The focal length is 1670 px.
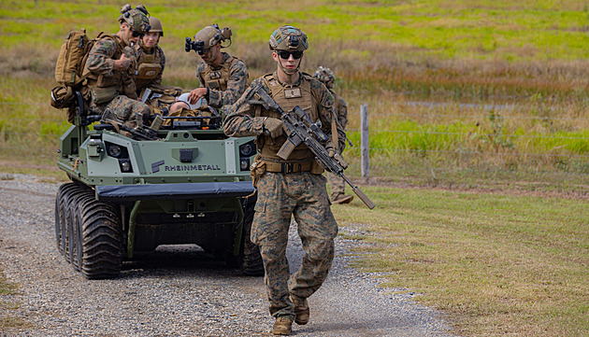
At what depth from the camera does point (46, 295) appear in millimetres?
13812

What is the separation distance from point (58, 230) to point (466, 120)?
16.4 meters

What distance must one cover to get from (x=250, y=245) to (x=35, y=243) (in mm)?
4265

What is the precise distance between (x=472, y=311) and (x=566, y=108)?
844 inches

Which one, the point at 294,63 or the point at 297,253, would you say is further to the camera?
the point at 297,253

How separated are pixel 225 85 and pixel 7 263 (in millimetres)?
2770

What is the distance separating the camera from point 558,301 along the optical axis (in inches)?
522

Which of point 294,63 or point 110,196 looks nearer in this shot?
point 294,63

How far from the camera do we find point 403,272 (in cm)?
1554

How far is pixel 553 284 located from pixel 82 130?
5.30m

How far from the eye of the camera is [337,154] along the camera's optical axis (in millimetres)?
11695

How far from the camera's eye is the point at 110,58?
16297mm

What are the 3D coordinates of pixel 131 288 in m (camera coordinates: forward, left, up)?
(14.27, 1.40, -1.03)

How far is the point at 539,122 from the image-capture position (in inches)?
1226

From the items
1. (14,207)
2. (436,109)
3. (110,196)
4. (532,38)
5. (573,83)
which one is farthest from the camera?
(532,38)

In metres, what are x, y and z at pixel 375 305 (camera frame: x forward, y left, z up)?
(13.34, -0.65, -1.10)

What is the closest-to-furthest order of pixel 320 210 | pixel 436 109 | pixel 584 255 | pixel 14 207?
pixel 320 210 → pixel 584 255 → pixel 14 207 → pixel 436 109

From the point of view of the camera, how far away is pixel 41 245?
18.4 metres

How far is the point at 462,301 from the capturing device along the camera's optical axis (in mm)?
13227

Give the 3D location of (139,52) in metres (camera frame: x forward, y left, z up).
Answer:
(17.48, 1.62, 1.22)

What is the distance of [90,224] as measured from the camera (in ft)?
47.9

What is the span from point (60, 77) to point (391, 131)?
46.5 ft
